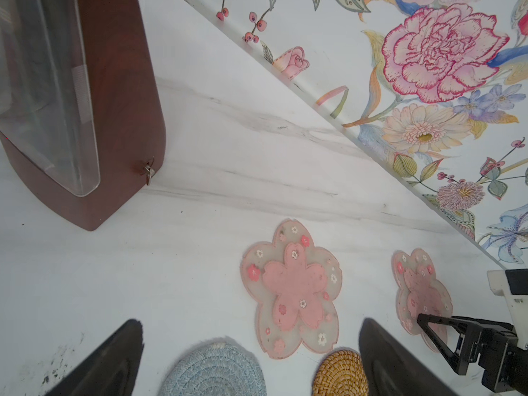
[request] How far must the jaws travel forward to reach the level of the grey coaster at <208, 381> (cm)? Roughly is fine. Reply in plain English.
[reply] Along where the gripper points, the separation between its tips and the grey coaster at <208, 381> is 7 cm.
[request] how much sideways and how much vertical for the gripper to target the grey coaster at <208, 381>
Report lengths in cm. Roughly is fine. Reply in plain English.
[reply] Aiming the tool tip at the grey coaster at <208, 381> without moving forward requires 4 cm to the left and 16 cm down.
